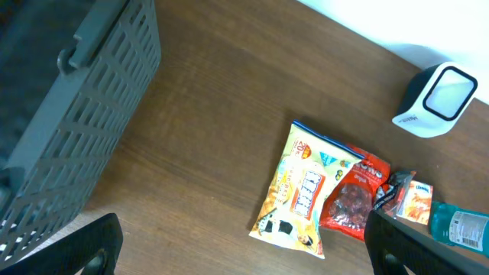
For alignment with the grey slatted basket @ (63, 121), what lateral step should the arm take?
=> left: 6.2 inches
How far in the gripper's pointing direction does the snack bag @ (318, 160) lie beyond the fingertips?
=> about 11.9 inches
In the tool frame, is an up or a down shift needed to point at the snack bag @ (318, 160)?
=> down
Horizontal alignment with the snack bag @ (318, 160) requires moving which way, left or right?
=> right
